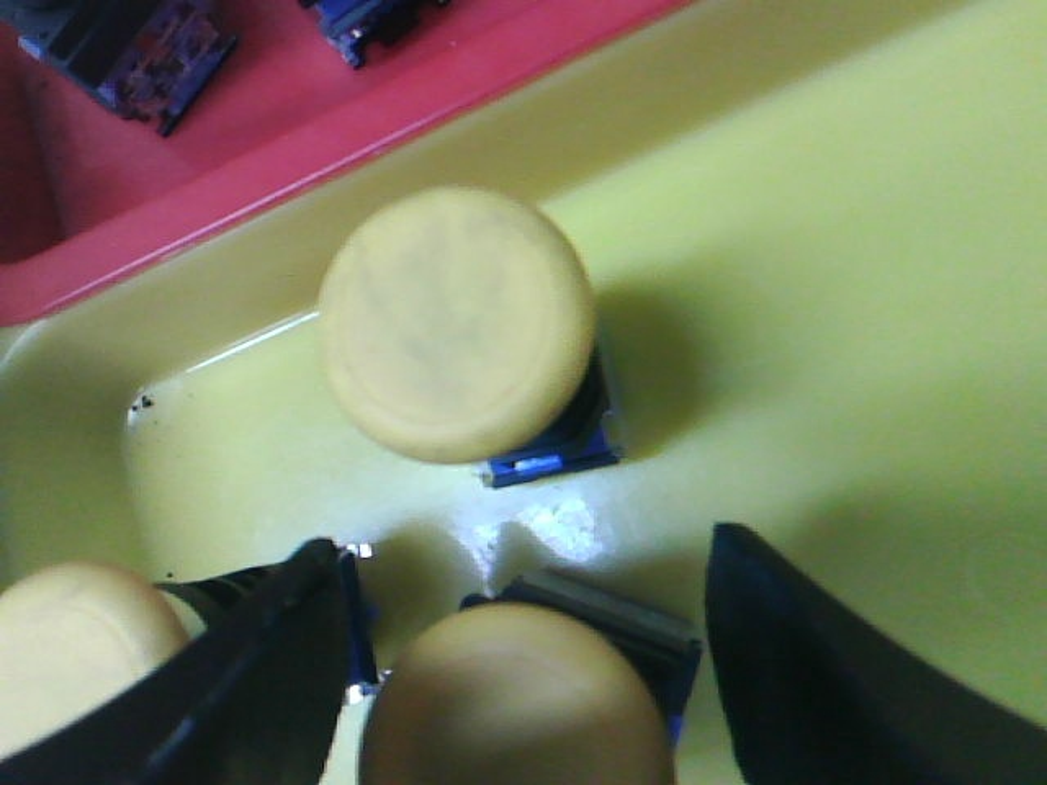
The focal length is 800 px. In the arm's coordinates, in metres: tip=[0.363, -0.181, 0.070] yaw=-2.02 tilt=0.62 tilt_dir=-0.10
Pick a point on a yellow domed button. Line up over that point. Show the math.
Yellow domed button: pixel (460, 306)
Going straight down, the gripper lands at: (539, 594)
Offset right in the picture ≈ -0.004 m
Offset up in the picture ≈ 0.038 m
Picture right, in the arm's axes = (cos(yaw), sin(yaw)) = (cos(-2.02), sin(-2.02)) = (-0.434, -0.901)
Picture up, in the arm's axes = (-sin(yaw), cos(yaw)) = (0.901, -0.434)
Move = offset right * picture right + offset up * picture up = -0.004 * (-0.434, -0.901) + 0.038 * (0.901, -0.434) = (0.036, -0.013) m
Goal = tip + move = (0.363, -0.181) + (0.036, -0.013) = (0.399, -0.194) m
Distance to move = sqrt(0.036^2 + (-0.013)^2) = 0.038 m
Lined up before moving (within 0.02 m)? 0.038 >= 0.02, so no
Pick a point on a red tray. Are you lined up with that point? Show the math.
Red tray: pixel (103, 197)
Going straight down, the gripper lands at: (539, 594)
Offset right in the picture ≈ -0.126 m
Offset up in the picture ≈ 0.100 m
Picture right, in the arm's axes = (cos(yaw), sin(yaw)) = (cos(-2.02), sin(-2.02)) = (-0.434, -0.901)
Picture up, in the arm's axes = (-sin(yaw), cos(yaw)) = (0.901, -0.434)
Move = offset right * picture right + offset up * picture up = -0.126 * (-0.434, -0.901) + 0.100 * (0.901, -0.434) = (0.145, 0.070) m
Goal = tip + move = (0.363, -0.181) + (0.145, 0.070) = (0.508, -0.111) m
Distance to move = sqrt(0.145^2 + 0.070^2) = 0.161 m
Lined up (within 0.02 m)? 0.161 >= 0.02, so no
